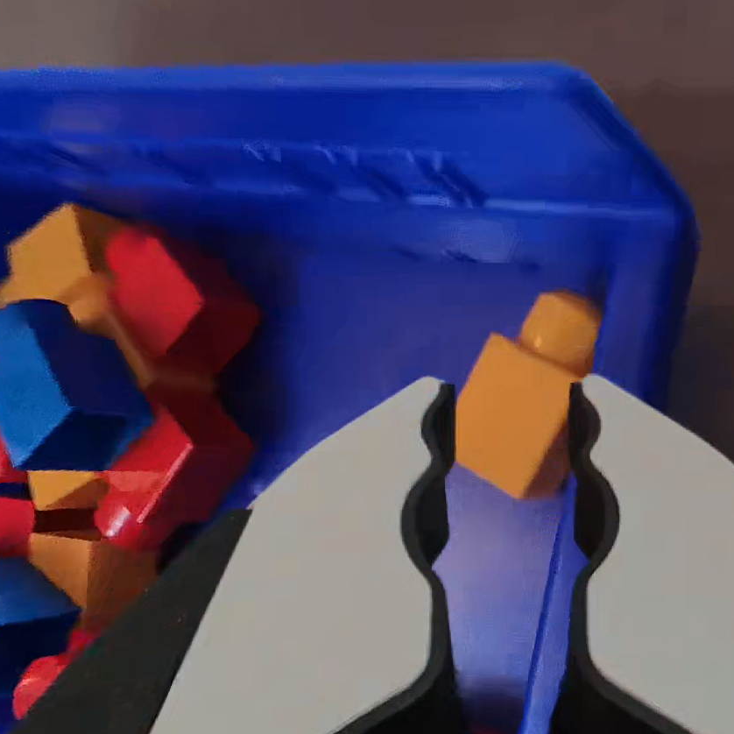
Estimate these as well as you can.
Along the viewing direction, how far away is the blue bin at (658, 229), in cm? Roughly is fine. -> 16 centimeters
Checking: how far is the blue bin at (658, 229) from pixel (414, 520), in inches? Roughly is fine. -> 4 inches
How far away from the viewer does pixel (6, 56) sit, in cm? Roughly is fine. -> 40 centimeters
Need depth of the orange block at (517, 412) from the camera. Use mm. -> 191 millimeters
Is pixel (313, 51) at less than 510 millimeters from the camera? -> Yes
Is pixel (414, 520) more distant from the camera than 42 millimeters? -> Yes
